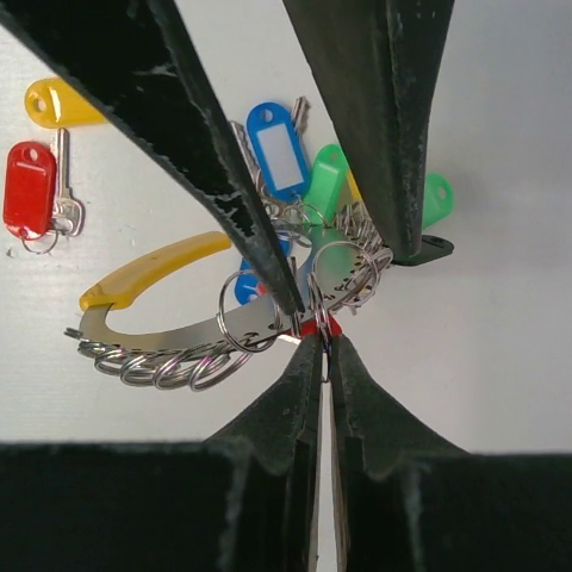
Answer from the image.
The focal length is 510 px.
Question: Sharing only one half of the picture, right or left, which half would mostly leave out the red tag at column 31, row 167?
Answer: right

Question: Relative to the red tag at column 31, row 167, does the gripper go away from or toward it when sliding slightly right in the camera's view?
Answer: away from

